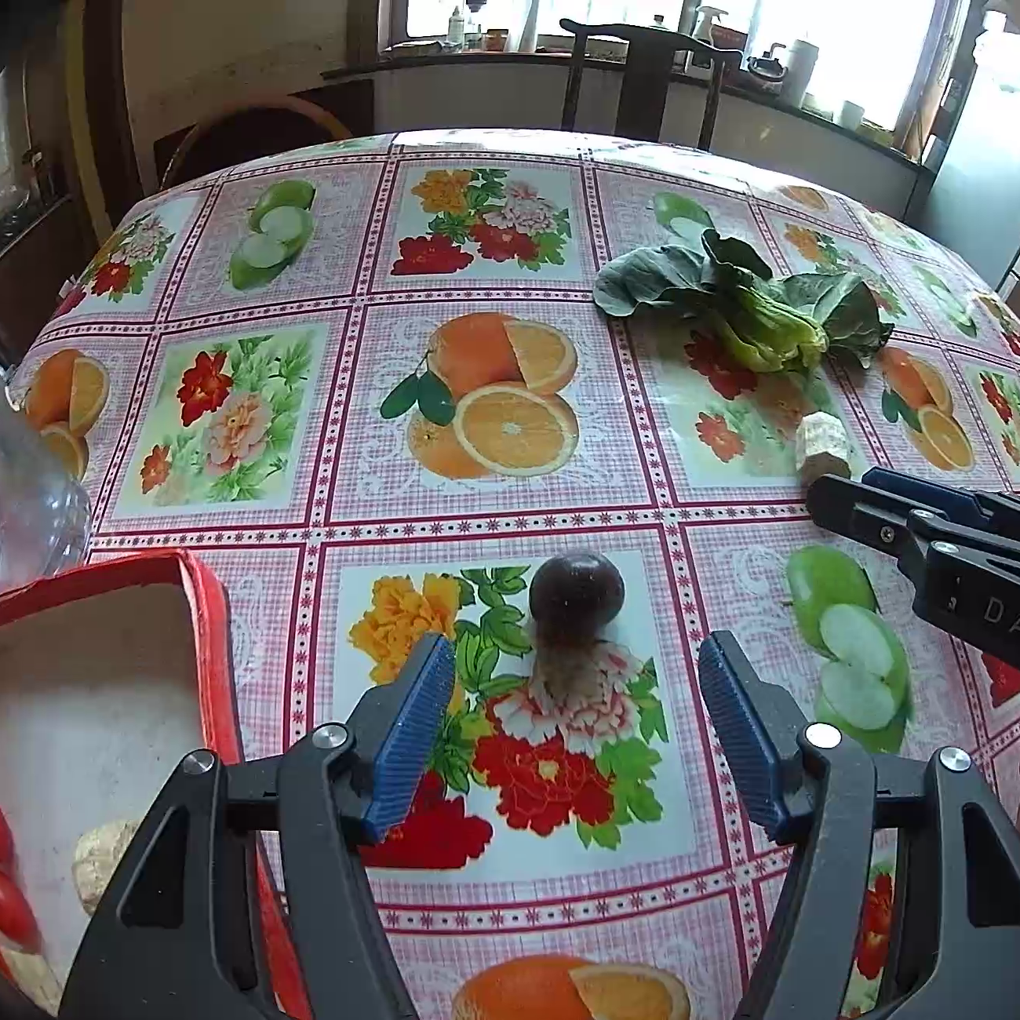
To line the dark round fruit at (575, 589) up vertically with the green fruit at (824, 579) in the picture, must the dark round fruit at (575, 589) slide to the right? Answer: yes
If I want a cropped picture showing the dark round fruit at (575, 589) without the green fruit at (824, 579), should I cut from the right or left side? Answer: right
